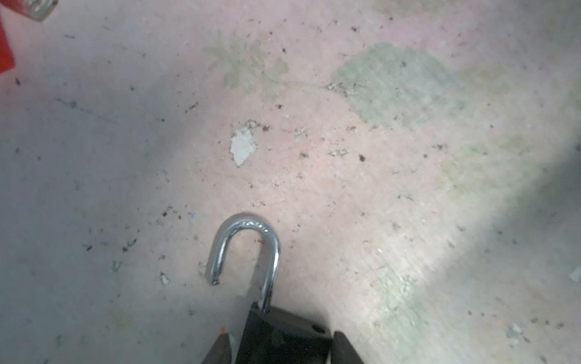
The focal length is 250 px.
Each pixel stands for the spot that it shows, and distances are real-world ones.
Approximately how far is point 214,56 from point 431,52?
8.6cm

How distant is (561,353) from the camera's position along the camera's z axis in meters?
0.095

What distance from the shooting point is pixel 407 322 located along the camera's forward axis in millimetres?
97

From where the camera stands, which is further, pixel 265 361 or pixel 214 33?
pixel 214 33

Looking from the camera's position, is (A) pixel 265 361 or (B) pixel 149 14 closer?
(A) pixel 265 361

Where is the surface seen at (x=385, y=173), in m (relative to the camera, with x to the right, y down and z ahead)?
(0.037, -0.003, 0.101)

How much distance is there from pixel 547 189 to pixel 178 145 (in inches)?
5.73

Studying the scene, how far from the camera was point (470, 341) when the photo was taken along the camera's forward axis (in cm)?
9.6

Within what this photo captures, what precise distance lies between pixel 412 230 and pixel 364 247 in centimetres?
2.0

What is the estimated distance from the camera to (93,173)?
0.336 feet

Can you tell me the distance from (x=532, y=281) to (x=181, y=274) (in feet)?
0.455

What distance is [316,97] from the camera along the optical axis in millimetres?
103

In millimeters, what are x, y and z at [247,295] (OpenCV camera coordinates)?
(-18, 44, 99)

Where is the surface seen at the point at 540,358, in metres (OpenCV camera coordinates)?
(0.096, 0.063, 0.095)

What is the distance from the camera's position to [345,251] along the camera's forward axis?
99mm

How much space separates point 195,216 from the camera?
10.1 cm

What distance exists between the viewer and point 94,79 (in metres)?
0.104

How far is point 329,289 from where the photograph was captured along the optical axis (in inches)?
3.87

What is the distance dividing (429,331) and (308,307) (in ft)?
0.158
